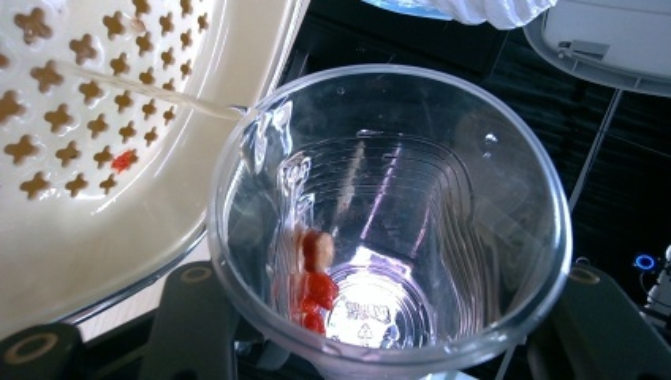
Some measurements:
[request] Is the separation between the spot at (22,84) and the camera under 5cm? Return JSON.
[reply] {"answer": false}
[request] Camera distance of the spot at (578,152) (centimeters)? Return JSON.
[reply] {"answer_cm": 201.5}
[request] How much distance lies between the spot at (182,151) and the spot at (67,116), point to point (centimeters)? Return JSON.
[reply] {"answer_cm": 4.8}
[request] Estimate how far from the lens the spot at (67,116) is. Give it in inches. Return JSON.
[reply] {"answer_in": 3.5}
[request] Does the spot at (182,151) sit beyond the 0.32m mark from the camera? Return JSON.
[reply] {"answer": false}
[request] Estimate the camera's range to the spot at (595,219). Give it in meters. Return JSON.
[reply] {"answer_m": 2.099}
